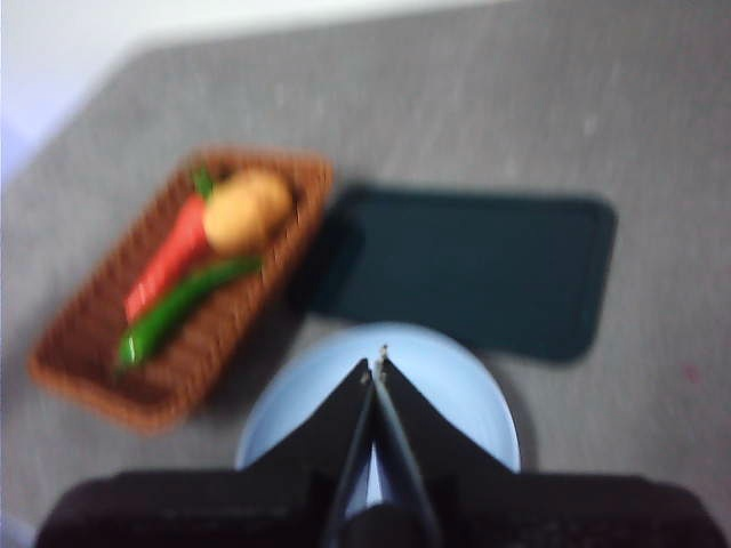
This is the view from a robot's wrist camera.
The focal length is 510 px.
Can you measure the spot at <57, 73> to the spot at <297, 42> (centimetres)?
Approx. 58.3 centimetres.
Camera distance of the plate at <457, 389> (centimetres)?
Approx. 38.2 centimetres.
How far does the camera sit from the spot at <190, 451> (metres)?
Approx. 0.418 metres.
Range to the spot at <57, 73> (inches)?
Approx. 40.3 inches.
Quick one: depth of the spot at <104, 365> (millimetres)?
Approx. 483 millimetres.
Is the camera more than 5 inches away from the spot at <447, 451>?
No.
